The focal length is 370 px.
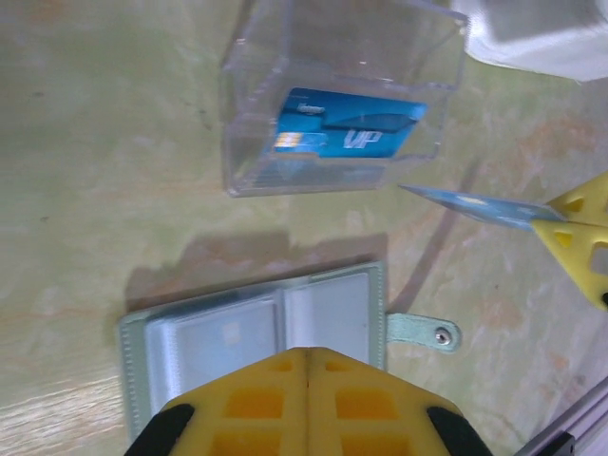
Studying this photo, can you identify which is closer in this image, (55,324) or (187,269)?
(55,324)

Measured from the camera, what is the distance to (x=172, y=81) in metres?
0.167

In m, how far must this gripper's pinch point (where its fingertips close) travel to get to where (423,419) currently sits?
0.040

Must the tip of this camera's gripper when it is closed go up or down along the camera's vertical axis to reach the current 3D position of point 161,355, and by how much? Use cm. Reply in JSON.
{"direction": "down", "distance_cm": 2.8}

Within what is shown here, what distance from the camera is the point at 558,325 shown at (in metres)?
0.422

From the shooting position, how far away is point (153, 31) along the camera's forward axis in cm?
16.0

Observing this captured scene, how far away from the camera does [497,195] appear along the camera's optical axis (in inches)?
12.70

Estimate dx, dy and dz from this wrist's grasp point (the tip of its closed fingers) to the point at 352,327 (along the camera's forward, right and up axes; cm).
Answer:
(13.9, 3.0, -3.3)

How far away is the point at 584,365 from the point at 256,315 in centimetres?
50.2

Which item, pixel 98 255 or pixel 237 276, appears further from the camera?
pixel 237 276

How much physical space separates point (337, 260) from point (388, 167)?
0.064 meters

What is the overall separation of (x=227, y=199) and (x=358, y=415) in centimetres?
13.5

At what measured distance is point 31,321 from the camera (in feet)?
0.483

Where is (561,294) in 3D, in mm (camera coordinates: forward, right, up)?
(417, 291, -75)

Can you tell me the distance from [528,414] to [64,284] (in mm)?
465

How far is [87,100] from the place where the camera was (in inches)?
5.89

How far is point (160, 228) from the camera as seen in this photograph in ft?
0.561

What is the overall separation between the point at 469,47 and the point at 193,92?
8.40 inches

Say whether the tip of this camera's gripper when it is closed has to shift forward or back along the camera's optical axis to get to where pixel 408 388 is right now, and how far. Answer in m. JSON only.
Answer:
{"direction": "back", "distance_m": 0.025}

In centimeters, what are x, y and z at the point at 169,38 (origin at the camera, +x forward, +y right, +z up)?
(16.4, -6.0, 8.4)

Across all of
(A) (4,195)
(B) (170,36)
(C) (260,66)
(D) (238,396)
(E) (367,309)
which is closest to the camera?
(D) (238,396)

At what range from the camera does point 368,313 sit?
240mm

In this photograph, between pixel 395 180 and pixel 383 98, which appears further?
pixel 395 180

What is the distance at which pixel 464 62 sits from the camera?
0.912ft

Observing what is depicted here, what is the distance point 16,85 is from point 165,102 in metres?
0.053

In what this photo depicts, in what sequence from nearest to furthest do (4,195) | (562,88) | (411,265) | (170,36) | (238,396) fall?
(238,396)
(4,195)
(170,36)
(411,265)
(562,88)

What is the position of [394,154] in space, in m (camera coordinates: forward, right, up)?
(0.216, 0.053, 0.043)
